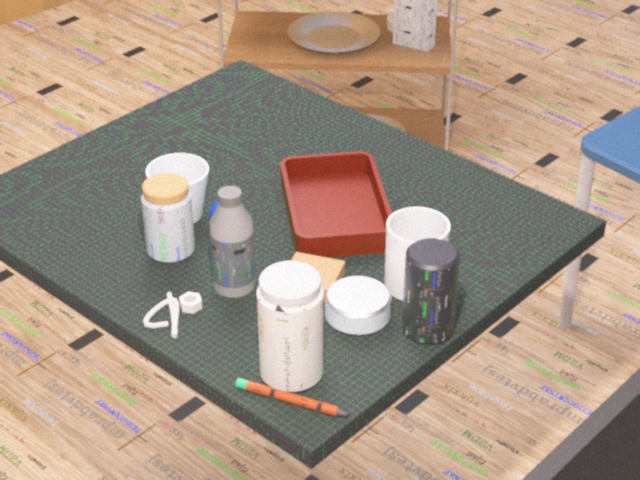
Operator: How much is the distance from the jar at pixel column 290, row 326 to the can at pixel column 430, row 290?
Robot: 0.19 meters.
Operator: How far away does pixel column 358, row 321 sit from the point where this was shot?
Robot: 1.54 meters.
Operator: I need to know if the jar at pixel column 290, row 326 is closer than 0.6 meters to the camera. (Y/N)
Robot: N.
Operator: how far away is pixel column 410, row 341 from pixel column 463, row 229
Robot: 0.26 meters.
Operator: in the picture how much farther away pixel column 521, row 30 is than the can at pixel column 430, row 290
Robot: 2.35 meters.
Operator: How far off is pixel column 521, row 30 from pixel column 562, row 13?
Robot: 0.19 meters.
